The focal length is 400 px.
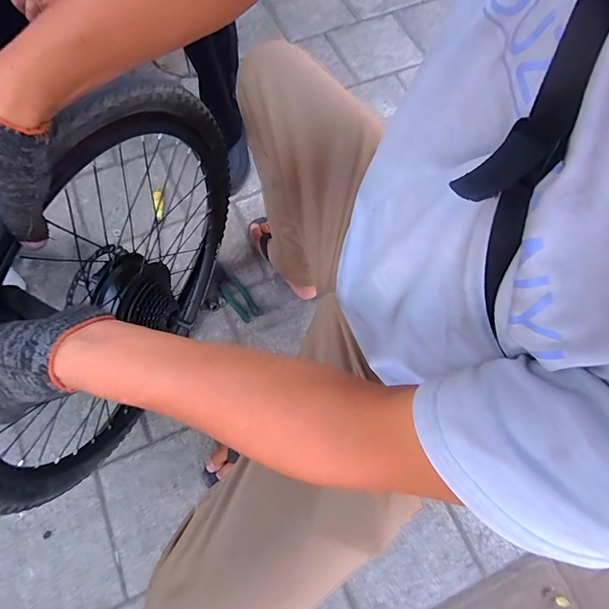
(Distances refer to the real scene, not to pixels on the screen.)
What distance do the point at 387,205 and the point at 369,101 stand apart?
0.987 meters

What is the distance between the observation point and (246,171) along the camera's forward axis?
1070 millimetres

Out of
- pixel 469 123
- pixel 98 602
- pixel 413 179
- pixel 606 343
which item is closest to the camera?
pixel 606 343

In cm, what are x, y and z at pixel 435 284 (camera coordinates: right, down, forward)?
(10.0, -1.5, 30.5)

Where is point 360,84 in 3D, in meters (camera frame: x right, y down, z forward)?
(0.172, -0.675, 1.230)

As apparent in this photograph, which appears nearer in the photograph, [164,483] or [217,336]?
[164,483]

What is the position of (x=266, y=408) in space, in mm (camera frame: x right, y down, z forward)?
(-28, 77, 295)

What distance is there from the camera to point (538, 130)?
189mm

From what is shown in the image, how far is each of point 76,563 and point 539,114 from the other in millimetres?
989

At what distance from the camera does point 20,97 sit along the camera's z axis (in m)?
0.285

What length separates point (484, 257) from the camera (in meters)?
0.241

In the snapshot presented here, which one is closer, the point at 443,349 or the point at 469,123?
the point at 469,123

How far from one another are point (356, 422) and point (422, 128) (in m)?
0.233

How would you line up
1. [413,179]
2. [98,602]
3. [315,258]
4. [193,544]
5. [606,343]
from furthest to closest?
[98,602]
[315,258]
[193,544]
[413,179]
[606,343]

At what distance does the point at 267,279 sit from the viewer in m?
1.004

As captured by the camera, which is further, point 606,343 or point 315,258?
point 315,258

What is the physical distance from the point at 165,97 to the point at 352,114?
26.4 cm

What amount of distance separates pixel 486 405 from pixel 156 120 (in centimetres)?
51.7

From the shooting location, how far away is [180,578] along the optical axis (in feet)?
1.248

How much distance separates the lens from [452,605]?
744 mm

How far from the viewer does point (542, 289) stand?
174mm

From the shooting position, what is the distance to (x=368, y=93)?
121.6cm

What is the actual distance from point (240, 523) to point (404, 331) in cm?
24.8
